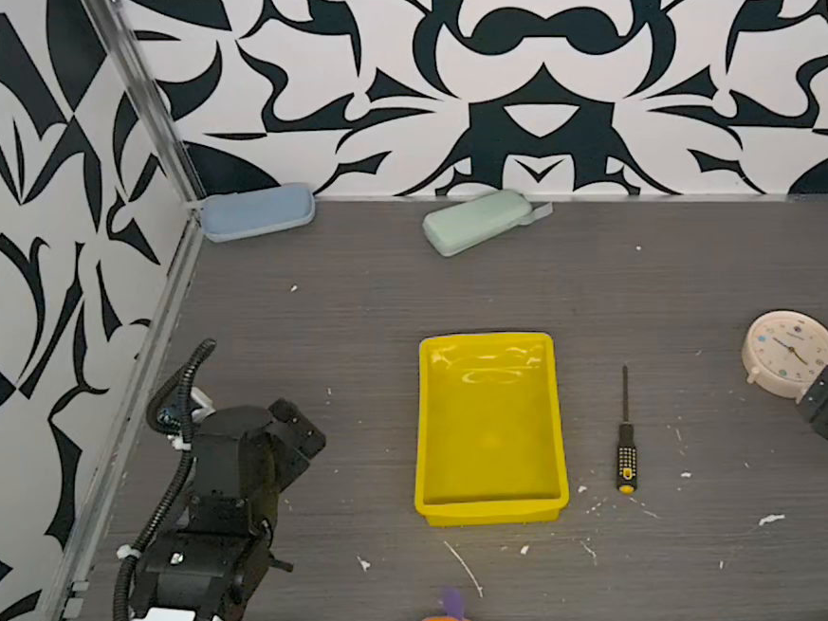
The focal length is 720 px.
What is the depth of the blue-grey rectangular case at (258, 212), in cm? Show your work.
Opposite edges: (202, 221), (315, 202)
Physical size: about 18.1 cm
Apparent size = sqrt((315 - 202)^2 + (221 - 202)^2) = 115 px
Distance from the camera = focal length * physical size / apparent size = 720 * 18.1 / 115 = 113.3 cm
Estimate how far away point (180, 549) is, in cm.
54.8
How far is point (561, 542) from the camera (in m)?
0.868
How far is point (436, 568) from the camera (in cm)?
85.2
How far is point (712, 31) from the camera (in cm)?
104.3
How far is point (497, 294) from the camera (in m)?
1.113
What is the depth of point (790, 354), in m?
1.007
